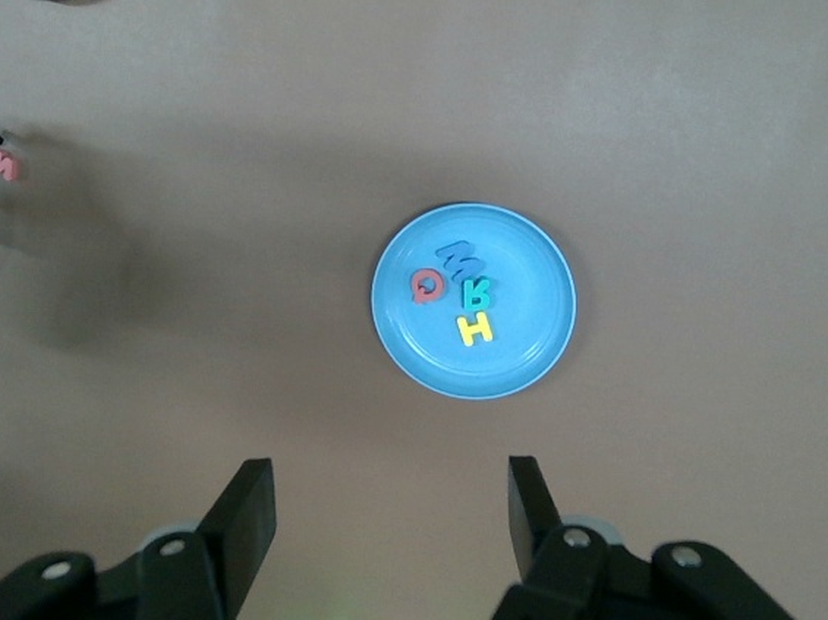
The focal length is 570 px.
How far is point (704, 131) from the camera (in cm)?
50.4
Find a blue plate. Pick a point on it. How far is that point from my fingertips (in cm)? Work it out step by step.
Where the fingertips would meet: at (391, 477), depth ≈ 16.4 cm
Blue plate: at (542, 342), depth ≈ 55.9 cm
Ahead = object depth − fingertip depth = 55.9 − 16.4 = 39.5 cm
Right of the fingertips ≈ 12.4 cm
Down from the fingertips ≈ 1.1 cm
Straight-line distance = √(ahead² + right² + down²) = √(39.5² + 12.4² + 1.1²) = 41.4 cm
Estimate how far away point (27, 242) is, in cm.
63.9
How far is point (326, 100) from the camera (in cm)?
55.1
